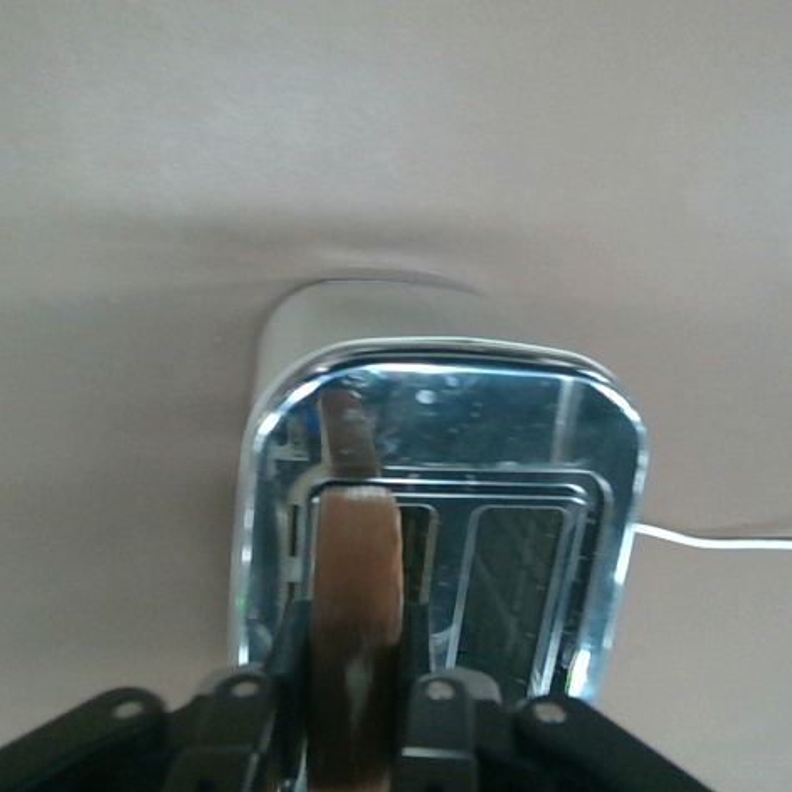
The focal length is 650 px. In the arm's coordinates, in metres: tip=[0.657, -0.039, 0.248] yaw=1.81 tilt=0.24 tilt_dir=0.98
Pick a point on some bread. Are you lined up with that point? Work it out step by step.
Bread: pixel (355, 629)
Where the gripper would land: (363, 643)
Gap right in the picture ≈ -0.004 m
Gap up in the picture ≈ 0.018 m
Picture right, in the arm's axes = (cos(yaw), sin(yaw)) = (cos(1.81), sin(1.81)) = (-0.237, 0.972)
Picture up, in the arm's axes = (-sin(yaw), cos(yaw)) = (-0.972, -0.237)
Move = gap right × picture right + gap up × picture up = -0.004 × (-0.237, 0.972) + 0.018 × (-0.972, -0.237) = (-0.017, -0.008) m
Goal = tip + move = (0.657, -0.039) + (-0.017, -0.008) = (0.640, -0.047) m
Distance to move = √((-0.017)² + (-0.008)²) = 0.019 m
Lined up (within 0.02 m)? 0.019 < 0.02, so yes
